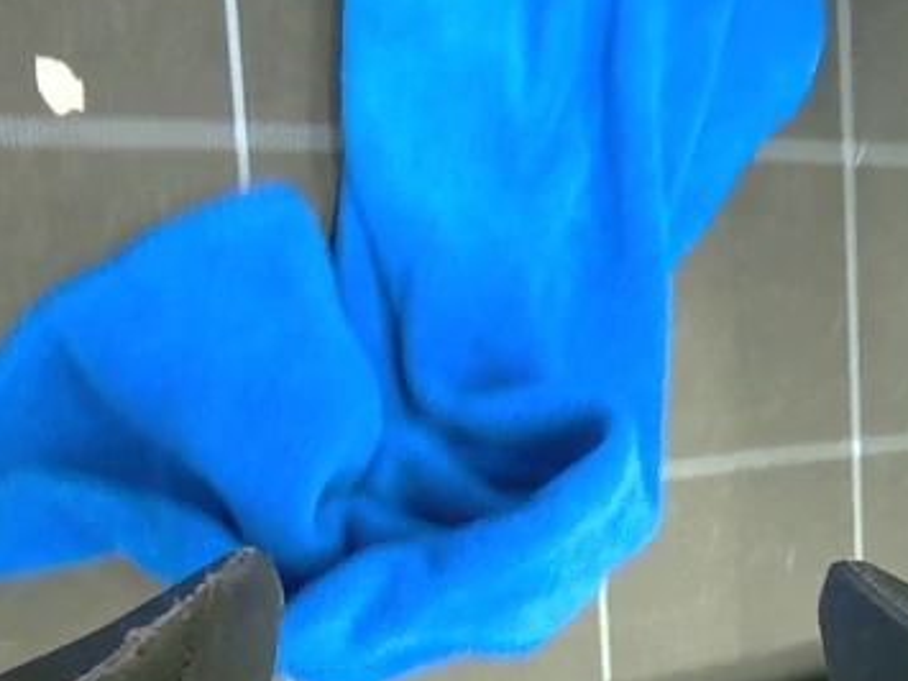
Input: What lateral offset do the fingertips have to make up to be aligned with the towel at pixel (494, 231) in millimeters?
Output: 18 mm to the left.
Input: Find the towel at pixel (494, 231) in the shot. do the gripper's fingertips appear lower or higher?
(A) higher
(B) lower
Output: (B) lower
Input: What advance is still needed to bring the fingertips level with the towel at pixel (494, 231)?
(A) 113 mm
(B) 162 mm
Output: (B) 162 mm
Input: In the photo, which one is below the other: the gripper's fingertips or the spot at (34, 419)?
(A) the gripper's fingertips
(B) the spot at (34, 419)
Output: (A) the gripper's fingertips
